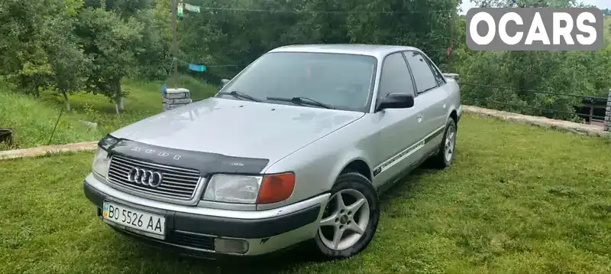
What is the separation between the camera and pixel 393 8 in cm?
2481

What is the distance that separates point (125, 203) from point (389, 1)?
77.9ft

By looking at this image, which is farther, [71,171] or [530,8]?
[530,8]

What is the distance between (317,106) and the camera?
11.8ft

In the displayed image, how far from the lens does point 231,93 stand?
4016mm

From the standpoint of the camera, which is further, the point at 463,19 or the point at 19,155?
the point at 463,19

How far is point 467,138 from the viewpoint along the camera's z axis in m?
7.38

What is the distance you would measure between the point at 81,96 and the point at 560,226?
35.2 metres

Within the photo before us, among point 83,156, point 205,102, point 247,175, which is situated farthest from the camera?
point 83,156

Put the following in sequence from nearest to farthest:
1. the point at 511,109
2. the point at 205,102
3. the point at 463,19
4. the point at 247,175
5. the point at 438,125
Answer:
the point at 247,175
the point at 205,102
the point at 438,125
the point at 511,109
the point at 463,19

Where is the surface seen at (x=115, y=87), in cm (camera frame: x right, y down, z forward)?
(-1151, -299, 2862)

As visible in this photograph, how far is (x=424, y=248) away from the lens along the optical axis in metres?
3.38

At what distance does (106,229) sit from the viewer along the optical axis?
363 centimetres

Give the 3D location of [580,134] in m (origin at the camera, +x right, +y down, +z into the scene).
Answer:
(4.61, -0.04, 7.89)

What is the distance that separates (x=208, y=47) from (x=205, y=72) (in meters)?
1.89

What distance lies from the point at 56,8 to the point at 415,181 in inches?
920

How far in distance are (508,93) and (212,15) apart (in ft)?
78.5

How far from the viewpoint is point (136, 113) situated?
30359 mm

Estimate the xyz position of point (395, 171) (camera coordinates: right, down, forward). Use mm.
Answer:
(752, 285, 3955)

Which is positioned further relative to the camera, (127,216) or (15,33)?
(15,33)

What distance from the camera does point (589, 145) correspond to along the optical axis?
23.4 feet

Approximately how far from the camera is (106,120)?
24109 millimetres

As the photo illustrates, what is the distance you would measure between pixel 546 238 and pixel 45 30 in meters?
20.4
